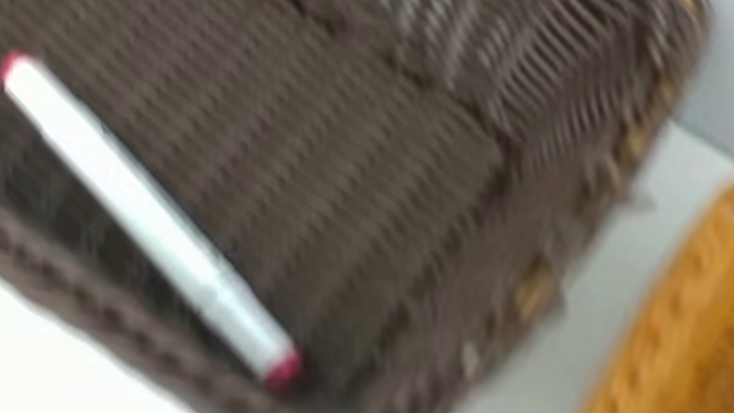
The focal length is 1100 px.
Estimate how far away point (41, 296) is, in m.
0.305
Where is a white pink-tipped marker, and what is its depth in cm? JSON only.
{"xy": [147, 217], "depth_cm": 39.1}
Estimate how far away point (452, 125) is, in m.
0.433
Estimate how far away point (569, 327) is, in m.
0.405
